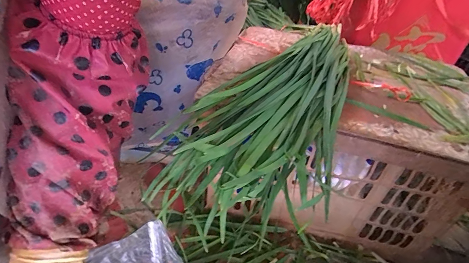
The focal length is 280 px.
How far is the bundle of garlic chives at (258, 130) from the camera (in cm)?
38.0
